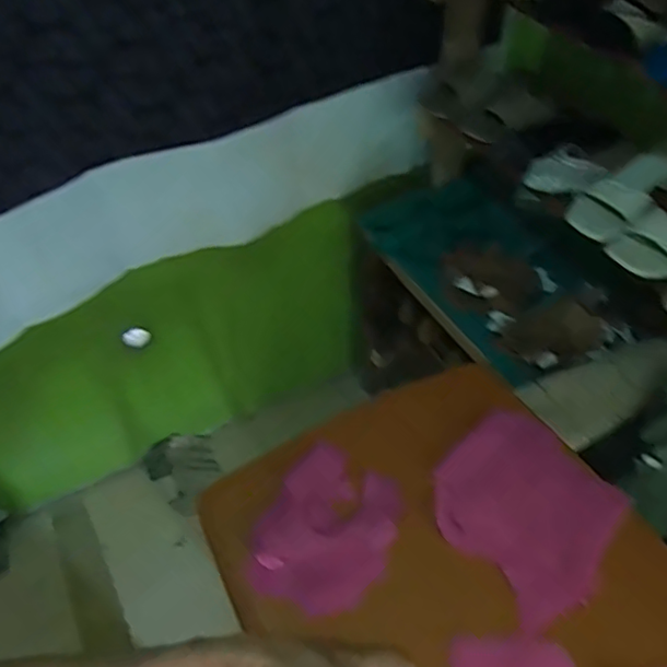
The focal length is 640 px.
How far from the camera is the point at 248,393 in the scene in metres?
1.637

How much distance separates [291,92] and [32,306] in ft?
1.919

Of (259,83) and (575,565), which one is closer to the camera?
(575,565)

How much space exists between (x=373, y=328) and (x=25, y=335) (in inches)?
32.34

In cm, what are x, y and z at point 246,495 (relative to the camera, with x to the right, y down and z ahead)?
(-11.7, 21.8, 86.0)

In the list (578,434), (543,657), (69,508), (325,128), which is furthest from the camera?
(69,508)

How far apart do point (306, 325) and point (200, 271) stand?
361 millimetres

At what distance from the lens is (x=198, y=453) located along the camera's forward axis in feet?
5.418

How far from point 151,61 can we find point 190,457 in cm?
100.0

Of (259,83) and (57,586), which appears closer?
(259,83)

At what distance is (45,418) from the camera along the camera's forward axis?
1440 mm

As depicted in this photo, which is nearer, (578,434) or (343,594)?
(343,594)

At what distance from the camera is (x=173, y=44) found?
0.952 metres

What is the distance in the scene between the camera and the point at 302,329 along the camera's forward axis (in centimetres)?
158.5

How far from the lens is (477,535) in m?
0.773

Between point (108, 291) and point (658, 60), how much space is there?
3.152ft

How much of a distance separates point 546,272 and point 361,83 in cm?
49.9

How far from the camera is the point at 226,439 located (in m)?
1.676

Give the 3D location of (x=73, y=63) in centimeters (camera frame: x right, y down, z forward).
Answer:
(-37.8, -39.2, 93.4)

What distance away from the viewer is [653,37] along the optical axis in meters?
0.746

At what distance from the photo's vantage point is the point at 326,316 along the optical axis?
1589mm

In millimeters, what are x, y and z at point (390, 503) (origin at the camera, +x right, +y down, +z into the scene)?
(71, 212, 799)

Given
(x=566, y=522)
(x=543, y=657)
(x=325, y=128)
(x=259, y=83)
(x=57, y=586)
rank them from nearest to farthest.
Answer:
(x=543, y=657) → (x=566, y=522) → (x=259, y=83) → (x=325, y=128) → (x=57, y=586)
